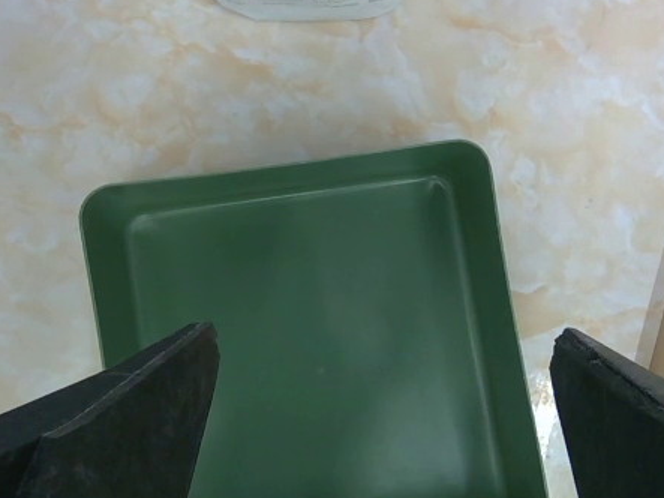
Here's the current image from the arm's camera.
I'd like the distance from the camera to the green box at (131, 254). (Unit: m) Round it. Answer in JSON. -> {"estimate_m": 0.31}
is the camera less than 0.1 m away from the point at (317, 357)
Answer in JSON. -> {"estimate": false}
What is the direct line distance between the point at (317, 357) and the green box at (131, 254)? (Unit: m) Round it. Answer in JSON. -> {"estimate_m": 0.11}
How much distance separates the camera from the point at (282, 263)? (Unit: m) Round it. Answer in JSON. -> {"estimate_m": 0.31}
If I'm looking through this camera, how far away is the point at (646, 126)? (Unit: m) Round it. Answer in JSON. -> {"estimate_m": 0.33}
